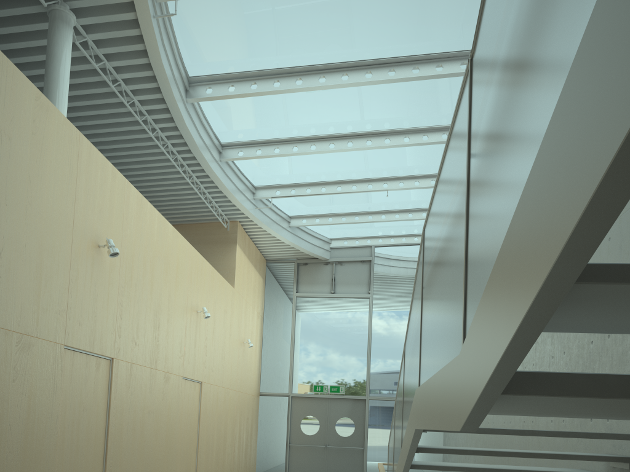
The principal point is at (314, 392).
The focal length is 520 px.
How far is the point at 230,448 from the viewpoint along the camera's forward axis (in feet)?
35.7

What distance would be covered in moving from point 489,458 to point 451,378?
6.66 m

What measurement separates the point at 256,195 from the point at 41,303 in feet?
22.1

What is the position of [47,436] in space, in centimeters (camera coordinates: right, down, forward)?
(-239, 39, 467)

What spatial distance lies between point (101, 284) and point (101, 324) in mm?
418

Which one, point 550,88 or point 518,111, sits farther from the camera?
point 518,111

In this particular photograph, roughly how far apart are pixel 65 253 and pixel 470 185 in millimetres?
4285

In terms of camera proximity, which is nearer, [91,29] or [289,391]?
[91,29]

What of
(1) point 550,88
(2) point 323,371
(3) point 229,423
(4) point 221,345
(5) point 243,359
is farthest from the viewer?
(2) point 323,371

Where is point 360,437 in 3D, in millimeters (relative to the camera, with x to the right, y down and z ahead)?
(1148, 1159, 13275)

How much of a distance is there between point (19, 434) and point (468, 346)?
4.05 meters

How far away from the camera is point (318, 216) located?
39.2ft

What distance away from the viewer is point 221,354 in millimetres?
9957

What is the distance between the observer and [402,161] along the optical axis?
939 cm

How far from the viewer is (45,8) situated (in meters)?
5.01

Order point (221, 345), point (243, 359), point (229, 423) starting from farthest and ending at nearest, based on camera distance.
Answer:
1. point (243, 359)
2. point (229, 423)
3. point (221, 345)

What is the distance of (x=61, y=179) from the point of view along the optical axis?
4750 mm

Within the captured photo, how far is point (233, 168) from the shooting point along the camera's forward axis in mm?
9252

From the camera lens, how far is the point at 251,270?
477 inches

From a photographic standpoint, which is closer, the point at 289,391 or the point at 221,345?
the point at 221,345

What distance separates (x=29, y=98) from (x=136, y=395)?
326 cm

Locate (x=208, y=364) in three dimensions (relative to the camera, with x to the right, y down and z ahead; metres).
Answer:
(-1.88, -0.49, 9.20)

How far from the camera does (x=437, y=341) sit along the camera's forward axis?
2.39m
